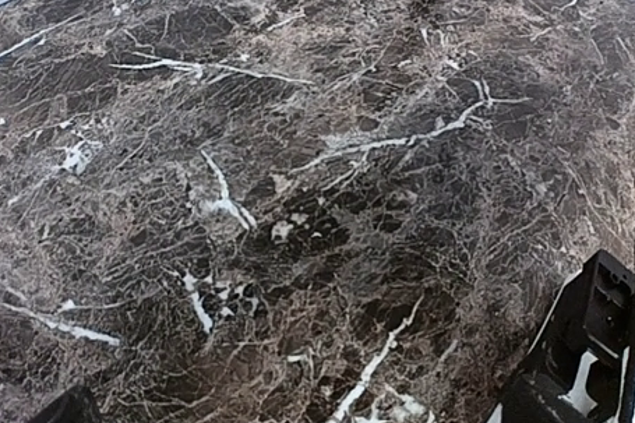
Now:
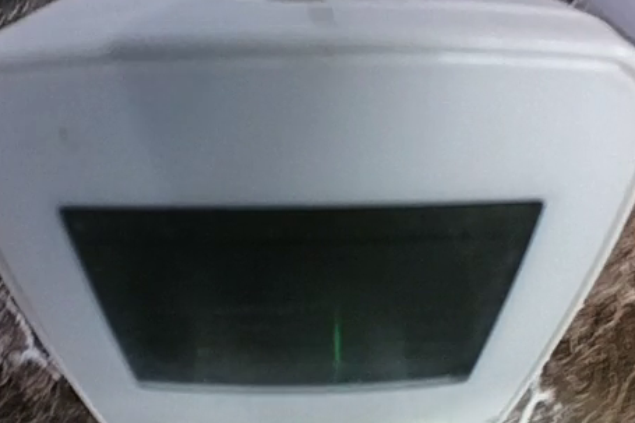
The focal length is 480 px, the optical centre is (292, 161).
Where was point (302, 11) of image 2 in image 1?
out of view
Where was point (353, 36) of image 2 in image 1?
out of view
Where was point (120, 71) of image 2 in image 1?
out of view
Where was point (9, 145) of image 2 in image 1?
out of view
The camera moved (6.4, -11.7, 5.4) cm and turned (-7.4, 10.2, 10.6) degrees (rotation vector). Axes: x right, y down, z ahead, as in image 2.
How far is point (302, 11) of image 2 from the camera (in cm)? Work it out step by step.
Same point in image 1: out of view, so can't triangulate
Estimated depth ≈ 3.4 cm
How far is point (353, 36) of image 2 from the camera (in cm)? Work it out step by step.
Same point in image 1: out of view, so can't triangulate
Estimated depth ≈ 3.2 cm
